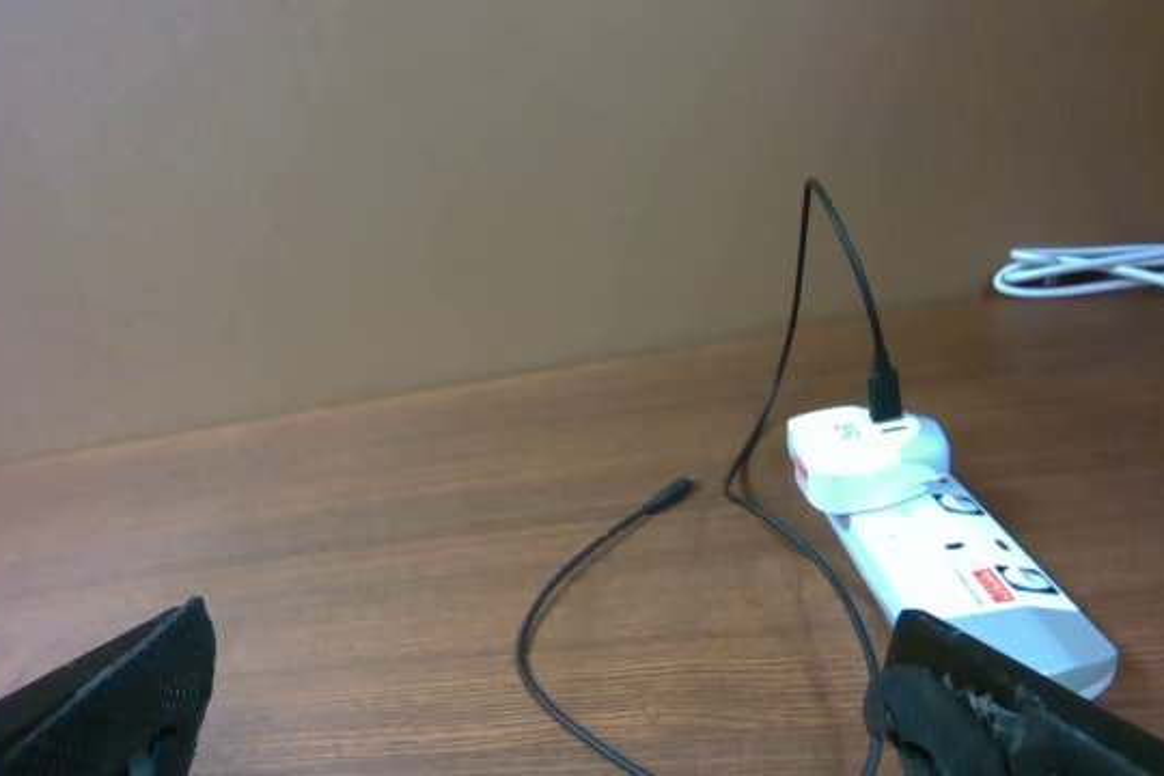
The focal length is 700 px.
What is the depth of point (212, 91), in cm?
55.3
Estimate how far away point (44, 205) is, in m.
0.60
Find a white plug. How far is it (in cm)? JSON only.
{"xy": [869, 464], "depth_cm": 33.0}
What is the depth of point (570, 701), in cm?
30.9
